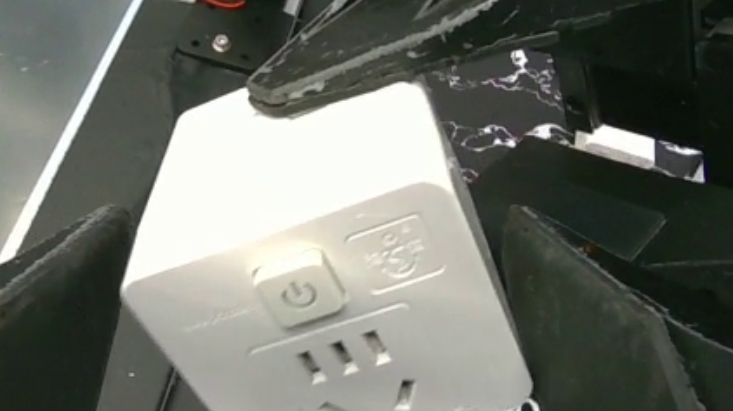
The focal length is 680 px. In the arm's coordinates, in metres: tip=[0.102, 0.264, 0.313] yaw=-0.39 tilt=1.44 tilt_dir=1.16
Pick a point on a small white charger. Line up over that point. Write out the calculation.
Small white charger: at (311, 280)
Spot straight below the gripper: (313, 224)
Error right in the picture ~ -0.006 m
Error up in the picture ~ -0.025 m
Picture right, in the arm's axes = (cos(yaw), sin(yaw)) = (cos(-0.39), sin(-0.39)) = (0.925, -0.380)
Picture up, in the arm's axes = (-sin(yaw), cos(yaw)) = (0.380, 0.925)
Move = error right * picture right + error up * picture up = -0.006 * (0.925, -0.380) + (-0.025) * (0.380, 0.925) = (-0.015, -0.021) m
Target = tip + move = (0.102, 0.264) + (-0.015, -0.021) = (0.087, 0.243) m
Length of the move = sqrt((-0.015)**2 + (-0.021)**2) = 0.026 m
Lined up to begin with (within 0.02 m)? 0.026 >= 0.02, so no
